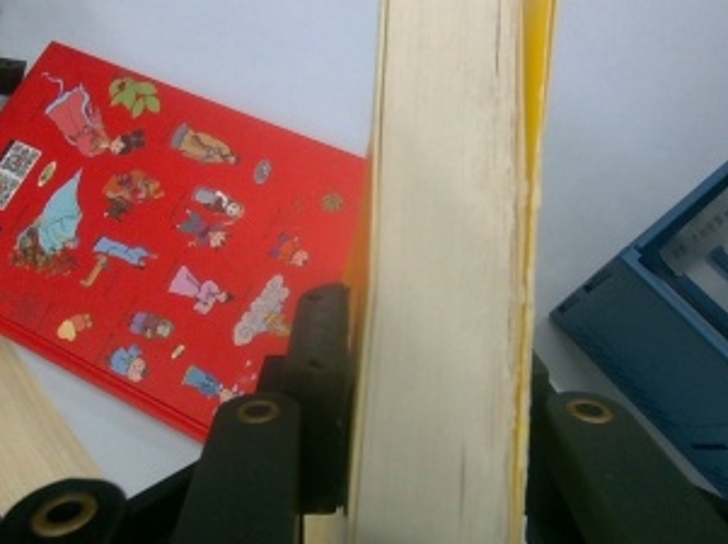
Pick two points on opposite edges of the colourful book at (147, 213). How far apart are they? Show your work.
Physical span ≈ 17.2 cm
Endpoints: (66, 366), (209, 100)
Apparent span = √((209 − 66)² + (366 − 100)²) = 302 px
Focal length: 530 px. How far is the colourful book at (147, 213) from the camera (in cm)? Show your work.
Distance = focal length × physical span / apparent span = 530 × 17.2 / 302 = 30.2 cm
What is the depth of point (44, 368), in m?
0.289
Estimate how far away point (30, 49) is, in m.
0.351
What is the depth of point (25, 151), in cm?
31.6
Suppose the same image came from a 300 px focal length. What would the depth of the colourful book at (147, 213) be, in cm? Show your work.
Distance = focal length × physical span / apparent span = 300 × 17.2 / 302 = 17.1 cm
